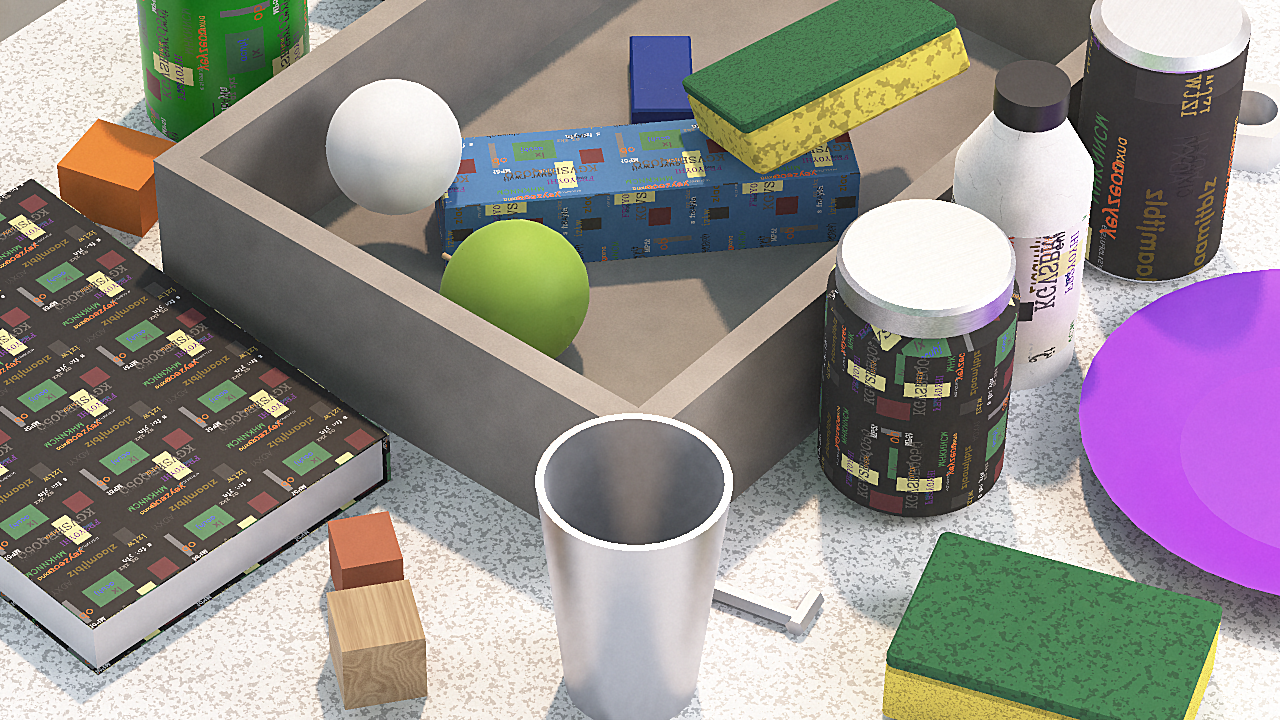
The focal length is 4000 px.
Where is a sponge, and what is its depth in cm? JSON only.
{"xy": [824, 77], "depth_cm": 165.6}
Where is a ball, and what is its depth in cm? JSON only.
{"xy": [394, 147], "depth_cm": 164.3}
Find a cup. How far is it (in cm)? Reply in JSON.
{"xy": [632, 591], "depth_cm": 145.2}
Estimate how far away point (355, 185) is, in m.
1.654
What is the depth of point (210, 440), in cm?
158.9
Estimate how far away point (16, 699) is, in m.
1.520
